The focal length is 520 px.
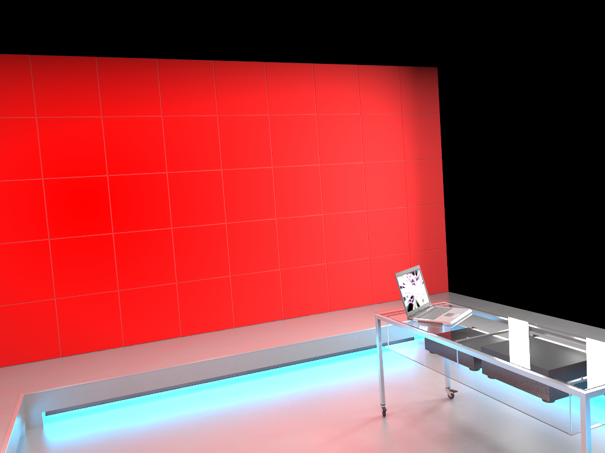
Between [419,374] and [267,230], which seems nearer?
[419,374]

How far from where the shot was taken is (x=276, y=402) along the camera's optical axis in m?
3.77

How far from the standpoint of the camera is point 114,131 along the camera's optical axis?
4490 mm

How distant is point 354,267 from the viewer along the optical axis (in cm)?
544

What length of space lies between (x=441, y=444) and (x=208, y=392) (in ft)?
6.06

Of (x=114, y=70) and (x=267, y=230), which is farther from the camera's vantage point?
(x=267, y=230)

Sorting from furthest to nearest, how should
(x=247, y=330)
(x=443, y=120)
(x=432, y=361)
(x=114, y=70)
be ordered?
(x=443, y=120) > (x=247, y=330) > (x=114, y=70) > (x=432, y=361)

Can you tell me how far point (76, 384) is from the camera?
146 inches

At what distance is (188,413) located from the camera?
12.1 feet

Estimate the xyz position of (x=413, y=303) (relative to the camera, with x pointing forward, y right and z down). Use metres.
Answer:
(3.22, 0.68, 0.47)

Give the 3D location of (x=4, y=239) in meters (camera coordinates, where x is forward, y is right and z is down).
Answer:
(4.20, -2.39, 0.10)

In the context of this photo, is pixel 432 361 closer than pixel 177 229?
Yes

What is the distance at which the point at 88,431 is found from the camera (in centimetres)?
351

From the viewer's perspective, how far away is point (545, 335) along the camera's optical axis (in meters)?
2.66

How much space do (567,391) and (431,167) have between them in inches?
155

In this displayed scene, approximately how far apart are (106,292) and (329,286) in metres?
2.13

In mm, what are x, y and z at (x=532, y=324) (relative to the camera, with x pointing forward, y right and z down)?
(2890, 1266, 539)

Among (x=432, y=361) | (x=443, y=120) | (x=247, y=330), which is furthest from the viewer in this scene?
(x=443, y=120)

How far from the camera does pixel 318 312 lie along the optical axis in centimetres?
530

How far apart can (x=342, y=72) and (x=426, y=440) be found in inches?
142

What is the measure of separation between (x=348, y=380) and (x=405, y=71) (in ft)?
10.8

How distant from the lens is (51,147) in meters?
4.31

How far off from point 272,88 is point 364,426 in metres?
3.17
